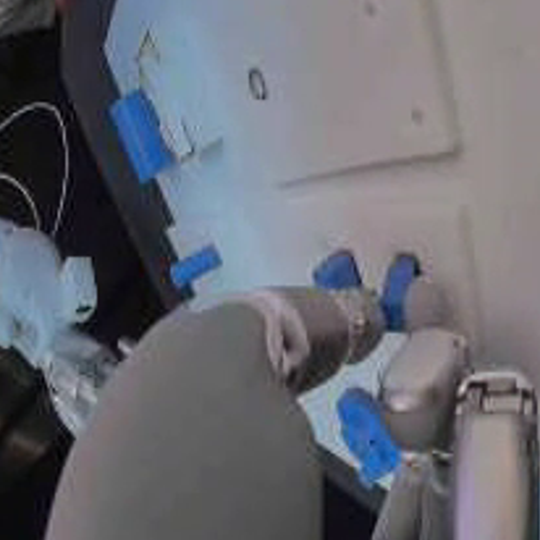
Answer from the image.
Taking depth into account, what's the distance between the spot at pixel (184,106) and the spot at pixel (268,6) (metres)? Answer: 0.091m
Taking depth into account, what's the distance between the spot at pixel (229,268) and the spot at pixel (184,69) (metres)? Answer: 0.137m
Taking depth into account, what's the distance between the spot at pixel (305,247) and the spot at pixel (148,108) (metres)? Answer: 0.178m
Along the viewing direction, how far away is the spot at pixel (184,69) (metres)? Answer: 0.207m
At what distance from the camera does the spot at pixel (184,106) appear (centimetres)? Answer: 21.4cm
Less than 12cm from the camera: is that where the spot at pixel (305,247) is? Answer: nope
